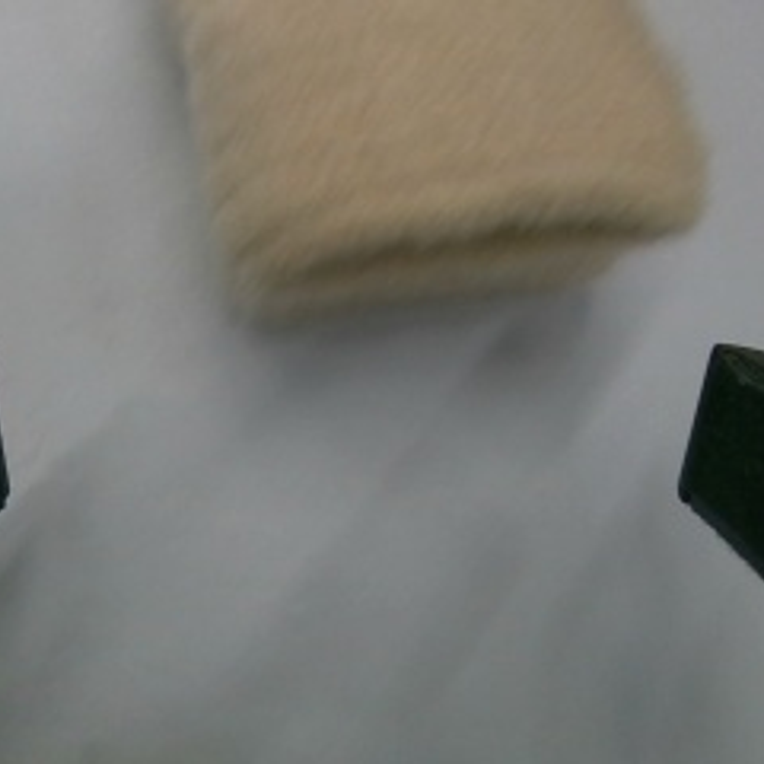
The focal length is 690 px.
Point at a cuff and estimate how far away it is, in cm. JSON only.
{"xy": [437, 144], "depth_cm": 9.6}
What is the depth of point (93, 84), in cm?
14.9
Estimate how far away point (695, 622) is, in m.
0.114
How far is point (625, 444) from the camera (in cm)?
12.6
